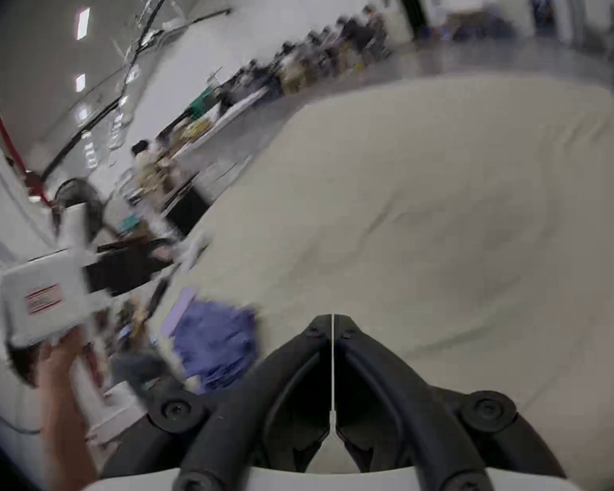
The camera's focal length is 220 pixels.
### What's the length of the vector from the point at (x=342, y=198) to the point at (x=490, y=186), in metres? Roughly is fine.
0.36 meters.

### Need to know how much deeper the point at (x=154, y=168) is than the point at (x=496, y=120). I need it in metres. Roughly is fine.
2.57 meters.

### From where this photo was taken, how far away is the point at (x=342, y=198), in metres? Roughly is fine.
0.56 meters.

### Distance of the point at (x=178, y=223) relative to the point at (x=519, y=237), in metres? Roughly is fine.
1.96 meters.

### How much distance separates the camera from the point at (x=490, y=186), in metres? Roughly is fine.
0.35 meters.

